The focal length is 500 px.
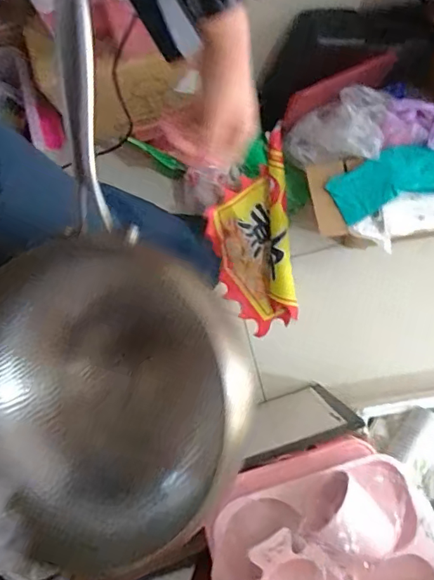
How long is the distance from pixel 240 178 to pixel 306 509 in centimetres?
75.2

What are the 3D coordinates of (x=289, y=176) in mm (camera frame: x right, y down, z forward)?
(180, -280, 1185)

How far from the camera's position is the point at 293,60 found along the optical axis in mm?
1008

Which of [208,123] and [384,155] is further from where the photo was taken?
[384,155]

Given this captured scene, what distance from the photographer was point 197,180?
1.165m

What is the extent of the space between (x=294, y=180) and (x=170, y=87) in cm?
36.2

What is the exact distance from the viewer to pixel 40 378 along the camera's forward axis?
0.484 m

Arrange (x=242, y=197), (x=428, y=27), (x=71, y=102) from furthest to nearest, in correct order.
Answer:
(x=242, y=197)
(x=428, y=27)
(x=71, y=102)

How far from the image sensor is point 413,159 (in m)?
1.035

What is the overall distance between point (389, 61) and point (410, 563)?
35.92 inches

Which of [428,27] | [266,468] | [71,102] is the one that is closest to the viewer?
[71,102]

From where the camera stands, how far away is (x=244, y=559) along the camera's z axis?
2.191 feet

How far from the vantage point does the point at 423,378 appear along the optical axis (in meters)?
1.170

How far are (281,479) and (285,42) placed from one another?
32.33 inches

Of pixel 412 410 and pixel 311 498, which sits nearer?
pixel 311 498

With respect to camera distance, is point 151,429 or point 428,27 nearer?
point 151,429

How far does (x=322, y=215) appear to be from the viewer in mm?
1079

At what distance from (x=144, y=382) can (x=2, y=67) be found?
3.015 ft

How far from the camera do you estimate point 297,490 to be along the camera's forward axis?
662 mm

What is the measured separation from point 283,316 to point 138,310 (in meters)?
0.767

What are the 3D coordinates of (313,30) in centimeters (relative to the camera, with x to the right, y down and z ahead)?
(19.4, -52.4, 94.4)

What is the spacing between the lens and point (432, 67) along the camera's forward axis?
101.0 cm

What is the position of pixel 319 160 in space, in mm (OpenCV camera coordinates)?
(242, -306, 1129)
